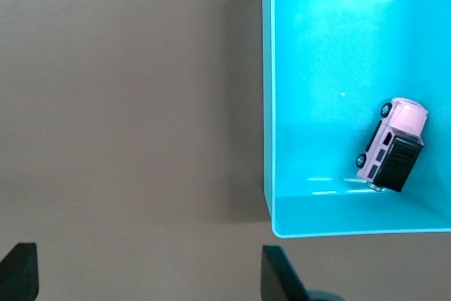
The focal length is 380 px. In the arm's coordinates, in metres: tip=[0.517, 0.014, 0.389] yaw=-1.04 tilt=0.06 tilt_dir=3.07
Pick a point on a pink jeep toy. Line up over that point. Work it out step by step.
Pink jeep toy: at (393, 156)
Going straight down, the gripper lands at: (178, 109)
Gap right in the image ≈ 0.285 m
Gap up in the image ≈ -0.057 m
Image right, in the arm's axes = (cos(yaw), sin(yaw)) = (cos(-1.04), sin(-1.04)) = (0.506, -0.862)
Image up, in the arm's axes = (-sin(yaw), cos(yaw)) = (0.862, 0.506)
Move = gap right × image right + gap up × image up = 0.285 × (0.506, -0.862) + (-0.057) × (0.862, 0.506) = (0.095, -0.275) m
Target = tip + move = (0.517, 0.014) + (0.095, -0.275) = (0.612, -0.261) m
Length of the move = √(0.095² + (-0.275)²) = 0.291 m
Lined up before moving (within 0.02 m)? 0.291 ≥ 0.02, so no
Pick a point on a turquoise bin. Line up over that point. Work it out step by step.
Turquoise bin: at (269, 122)
Going straight down, the gripper lands at: (178, 109)
Gap right in the image ≈ 0.117 m
Gap up in the image ≈ -0.006 m
Image right, in the arm's axes = (cos(yaw), sin(yaw)) = (cos(-1.04), sin(-1.04)) = (0.506, -0.862)
Image up, in the arm's axes = (-sin(yaw), cos(yaw)) = (0.862, 0.506)
Move = gap right × image right + gap up × image up = 0.117 × (0.506, -0.862) + (-0.006) × (0.862, 0.506) = (0.054, -0.104) m
Target = tip + move = (0.517, 0.014) + (0.054, -0.104) = (0.571, -0.090) m
Length of the move = √(0.054² + (-0.104)²) = 0.117 m
Lined up before moving (within 0.02 m)? 0.117 ≥ 0.02, so no
